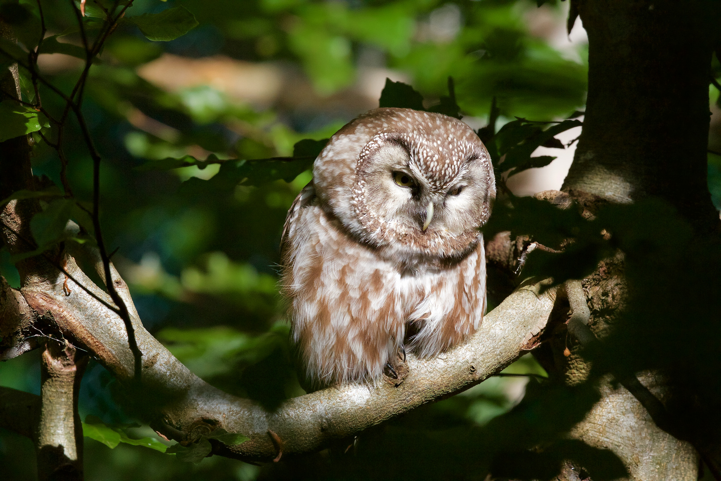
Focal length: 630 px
The owl at <387, 244> and the green leaf at <527, 143> sit about 4.9 inches from each other.
The camera is separated from the owl at <387, 244> by 17.2 inches.
Seen from the camera, the point at <322, 236> lies at a depth of 17.5 inches.
In camera coordinates, the sunlit leaf at <117, 435> has a depth of 15.5 inches.
